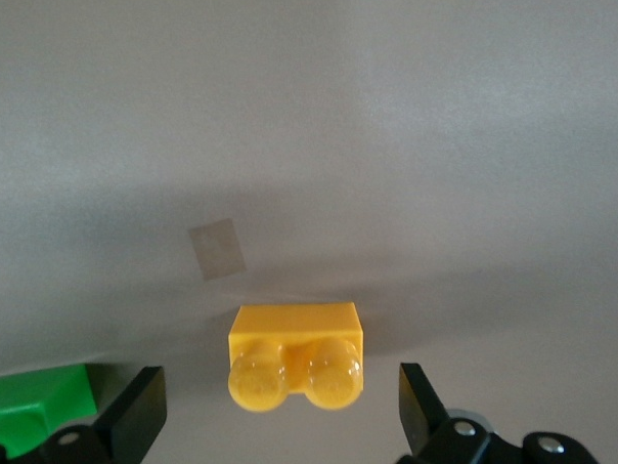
Q1. to get to the yellow block at column 302, row 348, which way does the gripper go and how far on each axis
(in meters) Roughly is fine. Count left and down and forward as positive.
A1. (-0.01, 0.00, 0.02)

